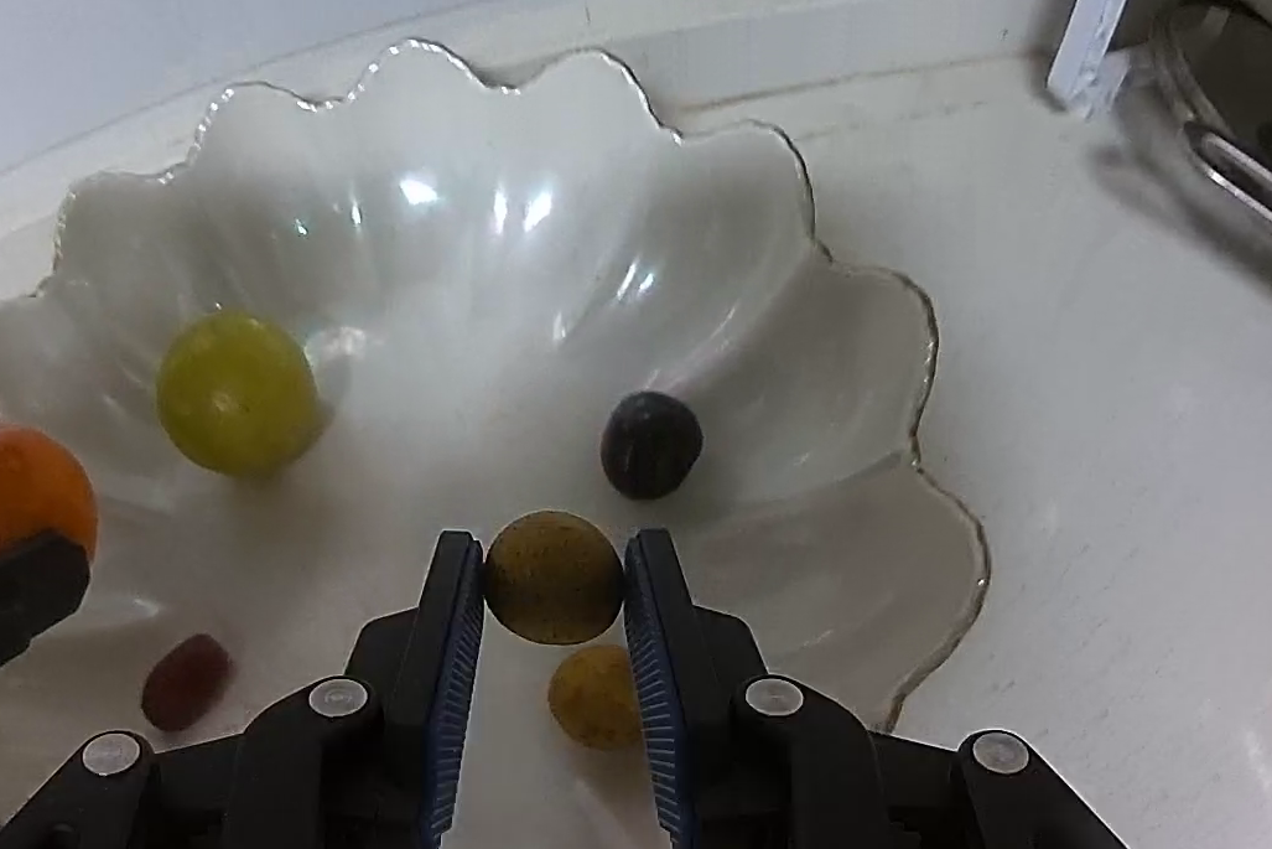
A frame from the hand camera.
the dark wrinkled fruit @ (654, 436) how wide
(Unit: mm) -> 25 mm
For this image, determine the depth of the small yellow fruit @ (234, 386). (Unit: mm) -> 199 mm
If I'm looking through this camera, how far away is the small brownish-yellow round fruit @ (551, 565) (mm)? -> 115 mm
